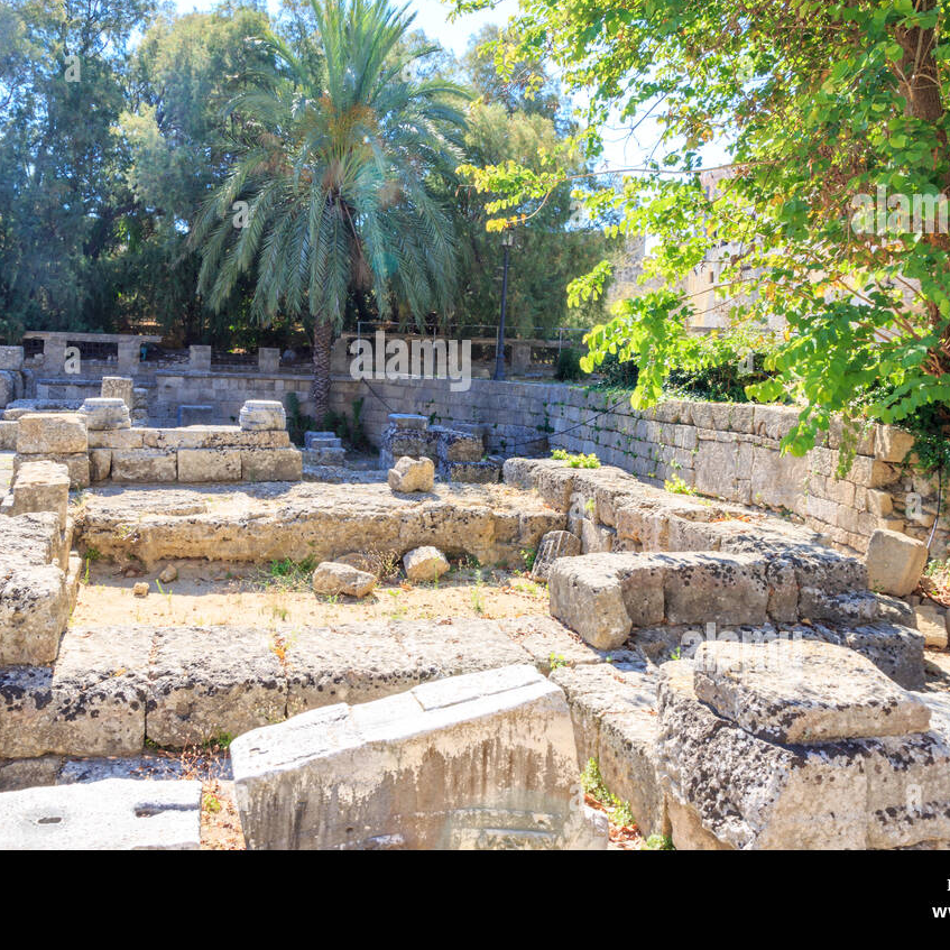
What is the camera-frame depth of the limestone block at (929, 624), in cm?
658.2
